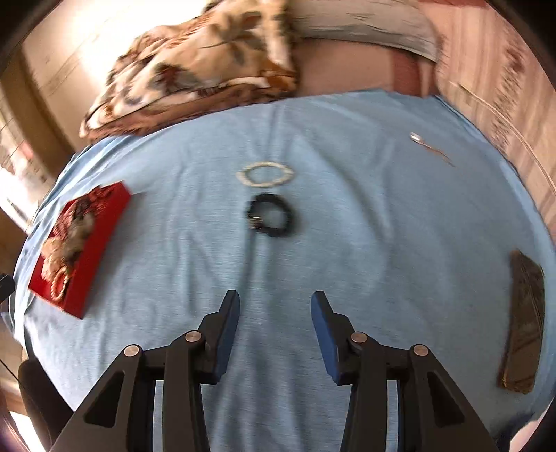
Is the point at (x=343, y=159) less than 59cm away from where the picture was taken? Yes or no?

Yes

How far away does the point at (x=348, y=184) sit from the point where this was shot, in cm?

~23.6cm

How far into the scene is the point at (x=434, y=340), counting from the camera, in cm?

~12.4cm

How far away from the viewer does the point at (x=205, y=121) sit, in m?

~0.429m

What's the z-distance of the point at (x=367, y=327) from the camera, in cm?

~14.8cm

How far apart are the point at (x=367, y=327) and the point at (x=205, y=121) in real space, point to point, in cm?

~50.6cm

